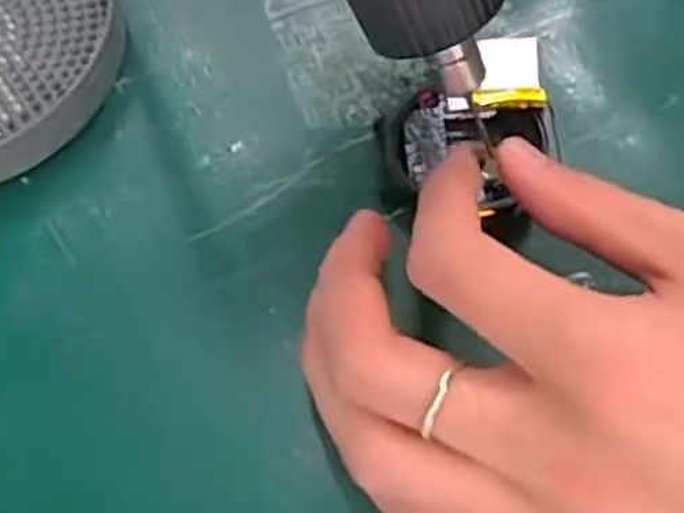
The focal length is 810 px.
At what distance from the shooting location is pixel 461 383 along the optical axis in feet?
0.575

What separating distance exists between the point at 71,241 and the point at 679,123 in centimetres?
19.0

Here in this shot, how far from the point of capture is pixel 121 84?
0.890ft

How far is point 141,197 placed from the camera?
0.826 feet

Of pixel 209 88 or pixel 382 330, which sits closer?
pixel 382 330

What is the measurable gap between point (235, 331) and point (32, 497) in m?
0.069

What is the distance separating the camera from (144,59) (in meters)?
0.276

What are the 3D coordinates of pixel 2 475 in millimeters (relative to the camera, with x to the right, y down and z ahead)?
(-91, 58, 217)

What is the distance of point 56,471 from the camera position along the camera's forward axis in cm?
21.8

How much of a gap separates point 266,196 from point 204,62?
5.9 cm

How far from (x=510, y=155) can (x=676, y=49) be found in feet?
0.307

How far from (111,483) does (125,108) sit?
0.121 metres

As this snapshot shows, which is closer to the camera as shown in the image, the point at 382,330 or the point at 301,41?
the point at 382,330

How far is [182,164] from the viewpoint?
258 mm

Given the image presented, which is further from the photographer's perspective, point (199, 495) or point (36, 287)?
point (36, 287)

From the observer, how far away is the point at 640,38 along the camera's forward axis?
269 mm

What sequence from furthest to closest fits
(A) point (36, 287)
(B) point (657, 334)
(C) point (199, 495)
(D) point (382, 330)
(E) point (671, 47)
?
(E) point (671, 47) → (A) point (36, 287) → (C) point (199, 495) → (D) point (382, 330) → (B) point (657, 334)

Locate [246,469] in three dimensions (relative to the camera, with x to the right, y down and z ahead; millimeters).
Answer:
(-26, 56, 220)

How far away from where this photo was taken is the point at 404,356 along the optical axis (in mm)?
182

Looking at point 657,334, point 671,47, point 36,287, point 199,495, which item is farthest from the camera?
point 671,47

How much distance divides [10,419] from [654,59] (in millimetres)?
225

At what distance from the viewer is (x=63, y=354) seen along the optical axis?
229 millimetres

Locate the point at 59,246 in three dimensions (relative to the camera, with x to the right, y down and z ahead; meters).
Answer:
(-0.087, -0.003, 0.245)
